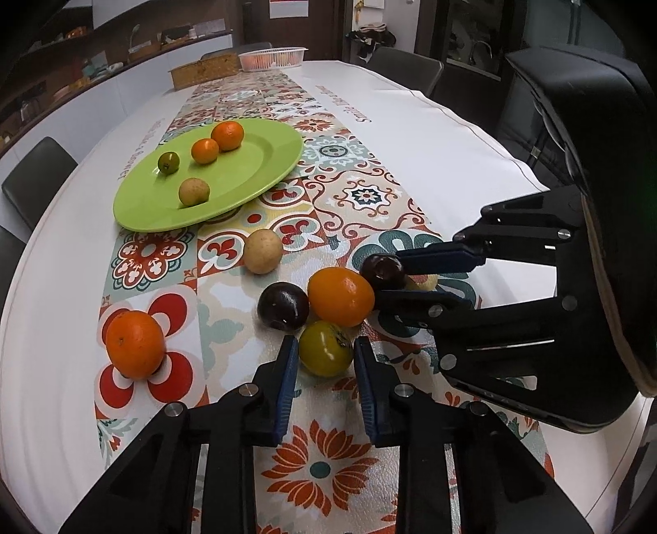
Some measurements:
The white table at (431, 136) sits 317 millimetres from the camera.
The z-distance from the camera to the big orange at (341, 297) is 130 millimetres.
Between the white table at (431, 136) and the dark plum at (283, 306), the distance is 350 millimetres.
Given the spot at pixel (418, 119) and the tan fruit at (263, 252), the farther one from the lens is the spot at pixel (418, 119).
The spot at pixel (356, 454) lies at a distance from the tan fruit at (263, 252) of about 127 millimetres.
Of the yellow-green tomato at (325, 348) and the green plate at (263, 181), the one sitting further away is the green plate.
